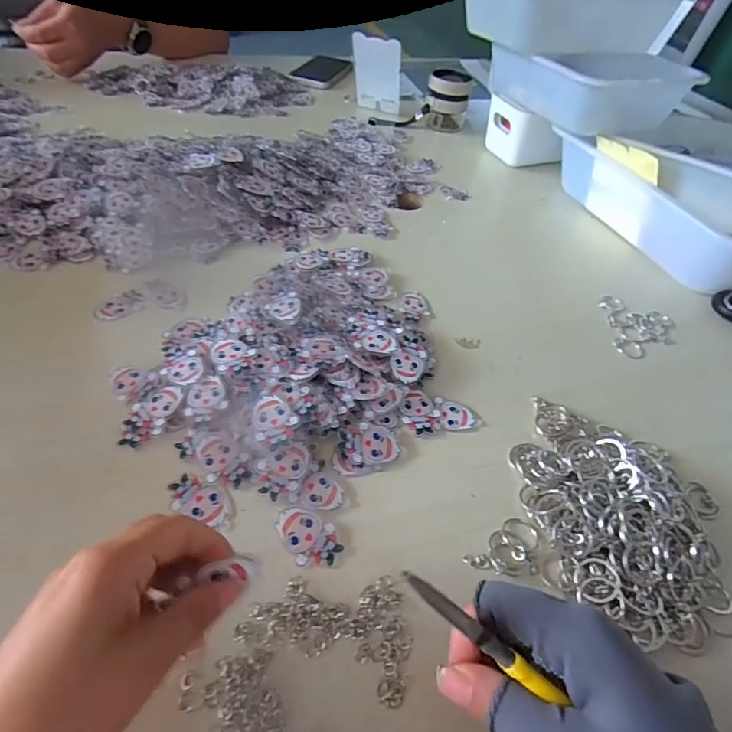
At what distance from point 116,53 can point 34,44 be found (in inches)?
5.30

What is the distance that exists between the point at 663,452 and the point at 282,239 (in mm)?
411

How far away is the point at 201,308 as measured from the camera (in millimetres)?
432

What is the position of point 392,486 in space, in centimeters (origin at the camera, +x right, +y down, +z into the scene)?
(1.8, 8.4, 32.8)

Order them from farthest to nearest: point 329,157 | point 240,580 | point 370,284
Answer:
point 329,157 > point 370,284 > point 240,580

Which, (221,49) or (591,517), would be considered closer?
(591,517)

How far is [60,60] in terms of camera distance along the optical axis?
2.373 feet

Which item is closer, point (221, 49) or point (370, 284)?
point (370, 284)

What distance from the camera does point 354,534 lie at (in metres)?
0.302

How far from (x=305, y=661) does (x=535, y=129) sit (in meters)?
0.677

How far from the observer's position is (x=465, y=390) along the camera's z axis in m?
0.389

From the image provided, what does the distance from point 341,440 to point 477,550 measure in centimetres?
11.6

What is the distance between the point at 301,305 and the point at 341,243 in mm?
140

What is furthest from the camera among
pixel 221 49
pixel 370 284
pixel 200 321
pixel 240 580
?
pixel 221 49

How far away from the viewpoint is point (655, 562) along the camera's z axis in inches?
11.14

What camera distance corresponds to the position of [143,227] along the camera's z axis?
0.490 metres

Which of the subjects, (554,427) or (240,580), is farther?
(554,427)

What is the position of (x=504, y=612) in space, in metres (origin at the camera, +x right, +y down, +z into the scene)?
(0.060, 0.108, 0.206)

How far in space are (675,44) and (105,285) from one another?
0.949 metres

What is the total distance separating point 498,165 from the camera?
28.17 inches

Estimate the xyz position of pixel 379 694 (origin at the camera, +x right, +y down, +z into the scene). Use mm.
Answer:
(7, 170, 244)

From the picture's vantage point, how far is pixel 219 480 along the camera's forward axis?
318 mm

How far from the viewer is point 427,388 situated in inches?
15.21
